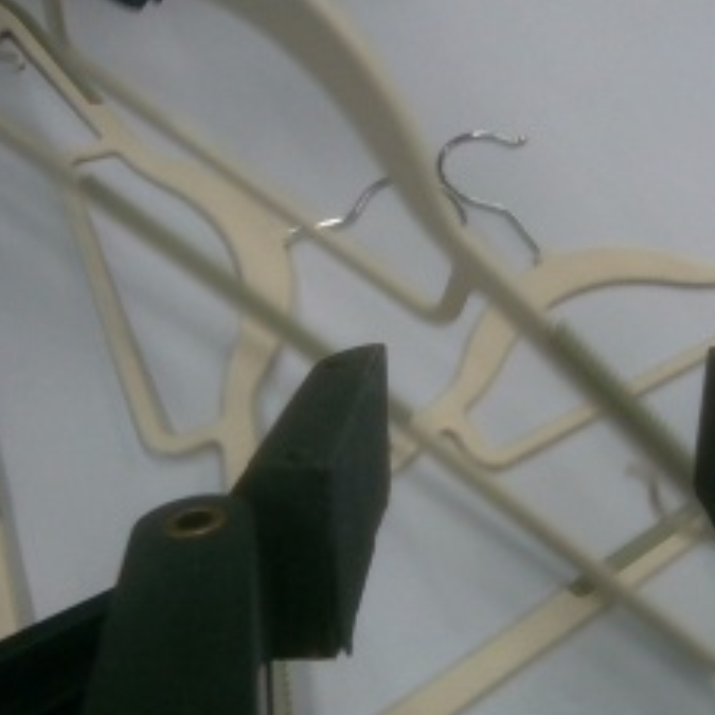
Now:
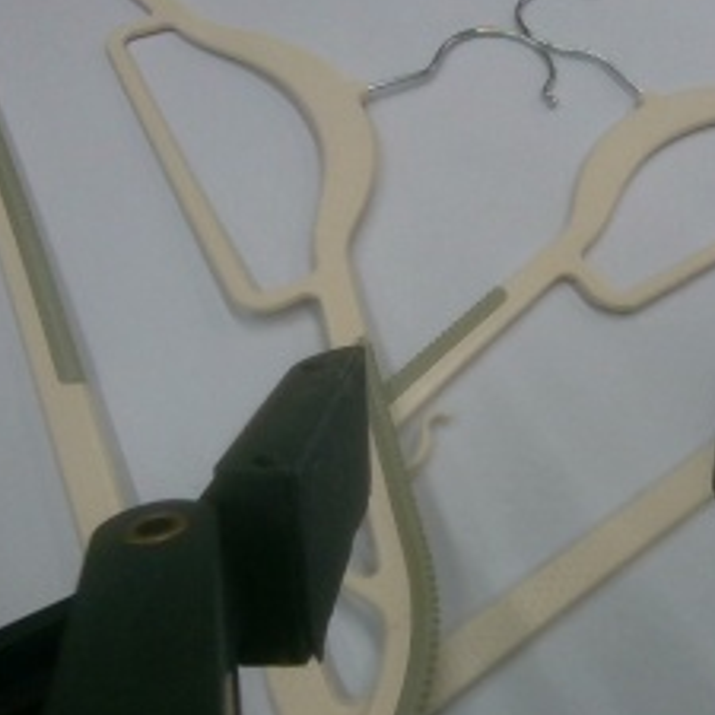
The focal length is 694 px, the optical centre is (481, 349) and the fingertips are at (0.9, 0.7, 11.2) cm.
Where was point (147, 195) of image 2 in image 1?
[77, 327]
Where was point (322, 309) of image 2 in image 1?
[224, 455]
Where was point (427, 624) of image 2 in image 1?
out of view
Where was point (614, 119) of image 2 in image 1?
[513, 275]
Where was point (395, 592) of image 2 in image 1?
out of view
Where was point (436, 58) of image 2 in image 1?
[359, 204]
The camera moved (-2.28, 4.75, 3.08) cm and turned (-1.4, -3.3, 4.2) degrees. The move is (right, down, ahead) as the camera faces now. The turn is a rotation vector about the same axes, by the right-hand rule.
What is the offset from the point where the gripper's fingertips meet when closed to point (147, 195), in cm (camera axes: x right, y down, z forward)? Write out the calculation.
Match in image 1: (77, 327)
Lens distortion: small
With the camera's turn undone = (77, 327) rotated by (1.4, 3.3, -4.2) degrees = (127, 338)
Shift in y = 338 - 195 = 143 px
Pixels from centre = 338 - 349 = -11 px
Depth = (focal length × move down - pixels from centre × move ahead) / shift = (694 × 4.75 - (-11) × 3.08) / 143 = (3296.5 - (-33.88)) / 143 = 3330.38 / 143 = 23.3 cm
Right of the camera = (x - centre x) × depth / focal length = (147 - 481) × 23.3 / 694 = -11.2 cm
Down from the camera = (y - centre y) × depth / focal length = (195 - 349) × 23.3 / 694 = -5.2 cm
From the fingertips = (right, down, depth) - fingertips = (-11.2, -5.2, 23.3) - (0.9, 0.7, 11.2) = (-12.1, -5.9, 12.1) cm
Between the fingers? no
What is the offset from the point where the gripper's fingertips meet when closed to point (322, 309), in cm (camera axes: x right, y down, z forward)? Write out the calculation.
Match in image 1: (224, 455)
Lens distortion: small
With the camera's turn undone = (224, 455) rotated by (1.4, 3.3, -4.2) degrees = (277, 453)
Shift in y = 453 - 309 = 144 px
Pixels from centre = 453 - 349 = 104 px
Depth = (focal length × move down - pixels from centre × move ahead) / shift = (694 × 4.75 - 104 × 3.08) / 144 = (3296.5 - 320.32) / 144 = 2976.18 / 144 = 20.7 cm
Right of the camera = (x - centre x) × depth / focal length = (322 - 481) × 20.7 / 694 = -4.7 cm
Down from the camera = (y - centre y) × depth / focal length = (309 - 349) × 20.7 / 694 = -1.2 cm
From the fingertips = (right, down, depth) - fingertips = (-4.7, -1.2, 20.7) - (0.9, 0.7, 11.2) = (-5.6, -1.9, 9.5) cm
Between the fingers? no
